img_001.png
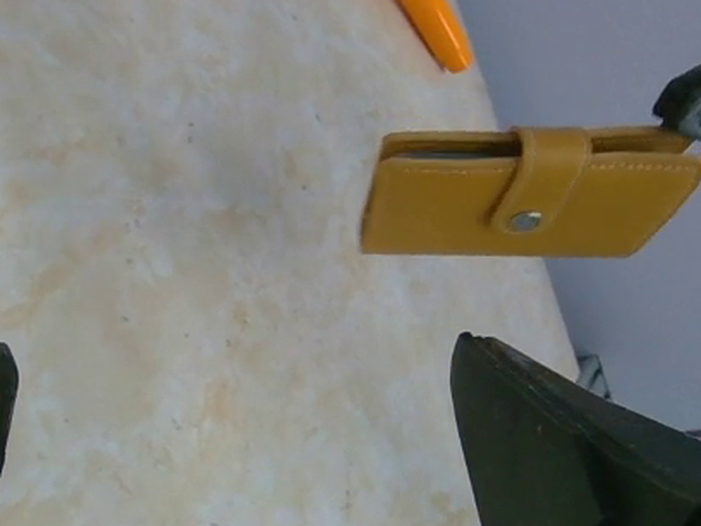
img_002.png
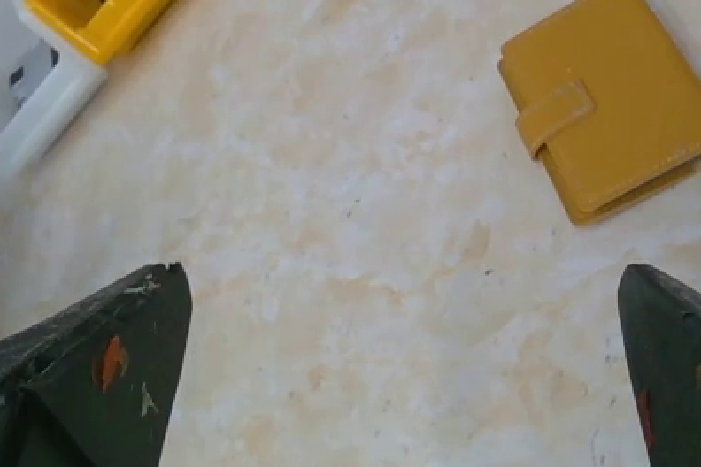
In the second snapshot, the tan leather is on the right.
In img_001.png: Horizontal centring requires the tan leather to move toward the left.
